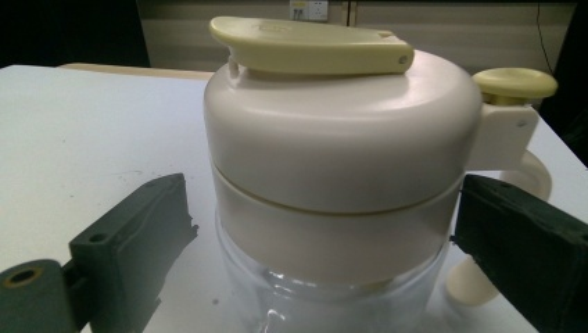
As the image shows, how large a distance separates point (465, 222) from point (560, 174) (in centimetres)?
22.3

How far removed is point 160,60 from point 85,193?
161.7 centimetres

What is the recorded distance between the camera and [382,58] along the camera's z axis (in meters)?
0.073

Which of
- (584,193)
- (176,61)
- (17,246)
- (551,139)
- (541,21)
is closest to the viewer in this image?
(17,246)

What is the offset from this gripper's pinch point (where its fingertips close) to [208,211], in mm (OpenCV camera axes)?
(-67, 25, 94)

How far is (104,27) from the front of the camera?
1134mm

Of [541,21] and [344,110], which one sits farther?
[541,21]

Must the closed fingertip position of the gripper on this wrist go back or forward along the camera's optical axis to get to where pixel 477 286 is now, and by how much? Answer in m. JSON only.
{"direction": "forward", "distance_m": 0.030}

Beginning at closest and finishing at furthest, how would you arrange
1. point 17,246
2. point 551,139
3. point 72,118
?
point 17,246, point 551,139, point 72,118

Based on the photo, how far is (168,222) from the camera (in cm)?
7.3

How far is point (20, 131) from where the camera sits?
31.6 centimetres

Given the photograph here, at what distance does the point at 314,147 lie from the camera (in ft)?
0.206

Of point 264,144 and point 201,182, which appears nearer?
point 264,144

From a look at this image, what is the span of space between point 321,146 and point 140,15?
180.5 centimetres

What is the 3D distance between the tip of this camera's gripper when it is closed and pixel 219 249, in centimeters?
9.6

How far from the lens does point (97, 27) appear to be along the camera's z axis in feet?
3.634

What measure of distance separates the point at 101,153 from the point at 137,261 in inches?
10.24

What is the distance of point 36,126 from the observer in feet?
1.061

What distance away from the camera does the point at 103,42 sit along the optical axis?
1.140 metres

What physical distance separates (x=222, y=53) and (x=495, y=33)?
1240mm

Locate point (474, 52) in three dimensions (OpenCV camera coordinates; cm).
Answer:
(79.4, -49.9, 130.9)

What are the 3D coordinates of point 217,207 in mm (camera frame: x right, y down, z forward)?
(-53, 29, 209)

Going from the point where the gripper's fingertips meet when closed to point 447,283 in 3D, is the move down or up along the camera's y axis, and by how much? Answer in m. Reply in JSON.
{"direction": "down", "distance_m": 0.054}

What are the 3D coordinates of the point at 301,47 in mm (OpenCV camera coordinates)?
(2, -27, 69)

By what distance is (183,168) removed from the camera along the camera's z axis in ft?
0.822

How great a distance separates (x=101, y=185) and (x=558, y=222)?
0.876 feet

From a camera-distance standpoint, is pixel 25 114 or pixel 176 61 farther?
pixel 176 61
